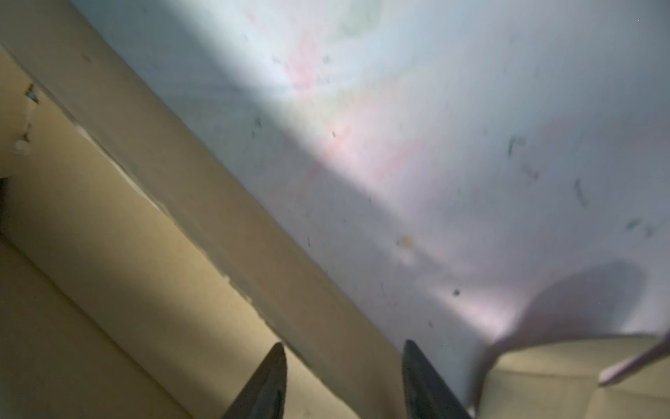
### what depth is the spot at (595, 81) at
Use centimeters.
about 8 cm

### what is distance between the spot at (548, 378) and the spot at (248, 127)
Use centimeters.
about 18 cm

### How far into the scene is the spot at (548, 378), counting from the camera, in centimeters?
about 11 cm

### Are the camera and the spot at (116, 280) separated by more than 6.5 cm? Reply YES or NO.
YES

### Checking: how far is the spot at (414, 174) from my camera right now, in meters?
about 0.10 m

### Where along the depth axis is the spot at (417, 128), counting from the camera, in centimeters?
about 10 cm

